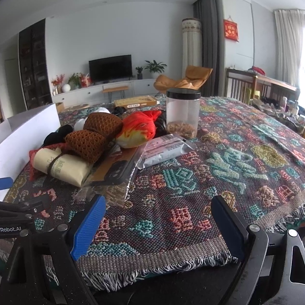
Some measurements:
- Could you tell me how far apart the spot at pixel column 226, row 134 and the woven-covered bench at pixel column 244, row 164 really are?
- About 148 millimeters, straight-line.
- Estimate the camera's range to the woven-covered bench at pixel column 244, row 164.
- The depth is 268 millimeters.
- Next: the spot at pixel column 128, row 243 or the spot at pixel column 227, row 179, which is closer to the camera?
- The spot at pixel column 128, row 243 is closer.
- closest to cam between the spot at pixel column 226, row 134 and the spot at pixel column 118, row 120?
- The spot at pixel column 118, row 120, by the look of it.
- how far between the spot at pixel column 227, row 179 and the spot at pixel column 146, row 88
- Straight line: 2847 millimeters.
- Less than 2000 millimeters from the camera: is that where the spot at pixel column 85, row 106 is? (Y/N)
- N
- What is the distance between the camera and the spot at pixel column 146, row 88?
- It's about 2763 millimeters away.
